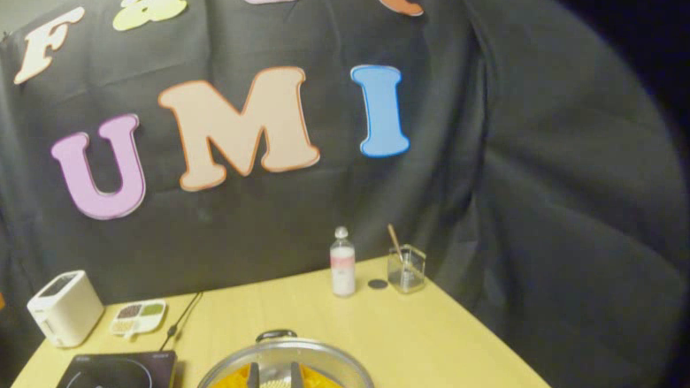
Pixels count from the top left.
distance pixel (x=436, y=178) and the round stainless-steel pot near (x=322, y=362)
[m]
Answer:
0.690
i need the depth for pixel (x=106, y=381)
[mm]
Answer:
258
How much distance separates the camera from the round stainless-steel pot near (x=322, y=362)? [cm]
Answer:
39.7
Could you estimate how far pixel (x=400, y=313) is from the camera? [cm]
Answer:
60.0
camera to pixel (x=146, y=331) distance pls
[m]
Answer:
0.495
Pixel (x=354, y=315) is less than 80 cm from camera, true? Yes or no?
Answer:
yes
